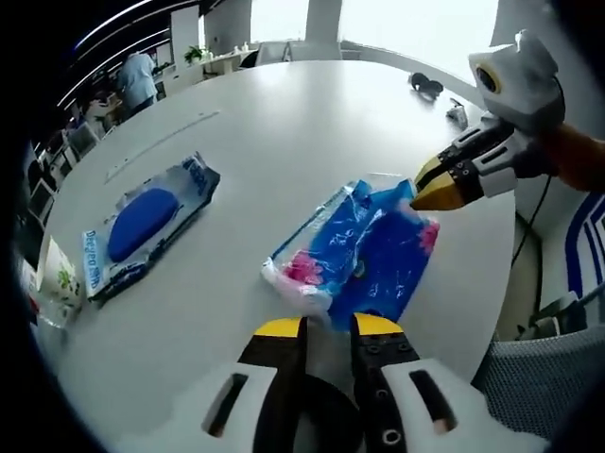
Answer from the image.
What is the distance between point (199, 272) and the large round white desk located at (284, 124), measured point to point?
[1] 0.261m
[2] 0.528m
1
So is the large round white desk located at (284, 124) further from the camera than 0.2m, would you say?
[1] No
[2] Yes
2
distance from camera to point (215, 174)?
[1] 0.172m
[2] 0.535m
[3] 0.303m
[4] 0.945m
1
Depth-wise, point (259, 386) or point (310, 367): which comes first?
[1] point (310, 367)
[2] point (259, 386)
2
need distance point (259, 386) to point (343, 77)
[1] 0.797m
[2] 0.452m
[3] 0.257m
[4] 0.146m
1
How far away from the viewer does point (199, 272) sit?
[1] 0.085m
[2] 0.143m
2
